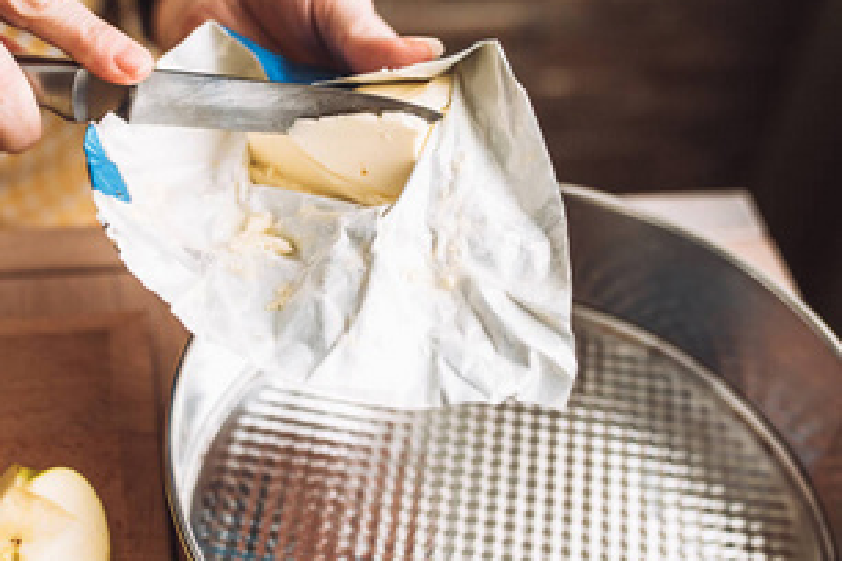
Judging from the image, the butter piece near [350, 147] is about 0.077 metres long.
